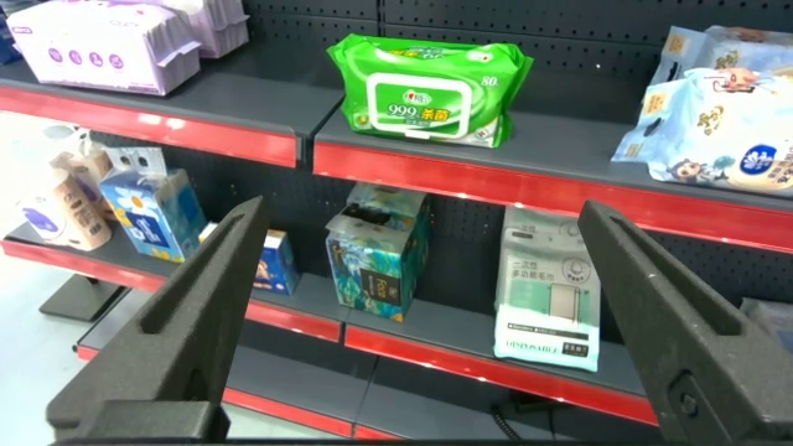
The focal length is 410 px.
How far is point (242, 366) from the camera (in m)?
1.01
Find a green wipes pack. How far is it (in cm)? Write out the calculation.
Pixel: (428, 89)
Edges: (344, 86), (514, 96)
Size in pixels = sqrt((514 - 344)^2 + (96 - 86)^2) = 170 px
Real size: about 18.9 cm
Distance from the camera = focal length * real size / size in pixels = 410 * 18.9 / 170 = 45.6 cm
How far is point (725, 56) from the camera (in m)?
0.46
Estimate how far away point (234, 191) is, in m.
0.89
